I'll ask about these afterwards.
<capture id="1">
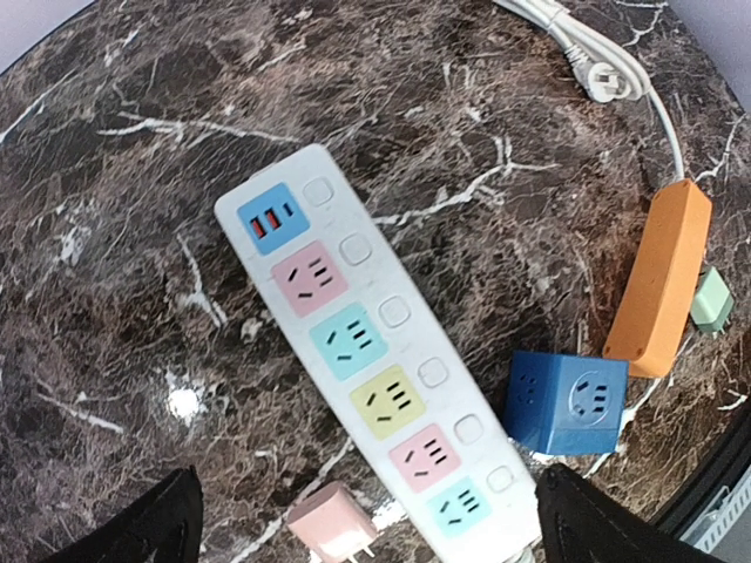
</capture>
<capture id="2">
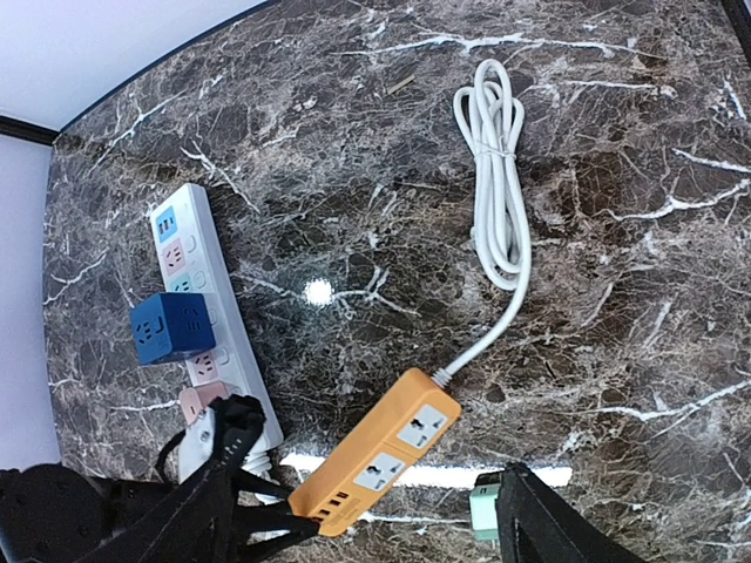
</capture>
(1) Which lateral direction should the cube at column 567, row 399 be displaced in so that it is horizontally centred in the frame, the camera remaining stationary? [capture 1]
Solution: Left.
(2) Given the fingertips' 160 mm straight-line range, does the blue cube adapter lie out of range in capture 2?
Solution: Yes.
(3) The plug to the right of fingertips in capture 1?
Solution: No.
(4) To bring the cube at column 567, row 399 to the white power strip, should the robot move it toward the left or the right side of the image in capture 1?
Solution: Left.
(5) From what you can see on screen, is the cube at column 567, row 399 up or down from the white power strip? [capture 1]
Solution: Down.
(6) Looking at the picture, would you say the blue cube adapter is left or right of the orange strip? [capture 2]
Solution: Left.
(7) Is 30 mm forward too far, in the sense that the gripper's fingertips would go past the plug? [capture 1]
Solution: No.
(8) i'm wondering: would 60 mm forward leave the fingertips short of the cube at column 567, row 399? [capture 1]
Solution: Yes.
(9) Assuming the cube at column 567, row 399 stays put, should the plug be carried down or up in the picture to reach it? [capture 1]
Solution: Up.
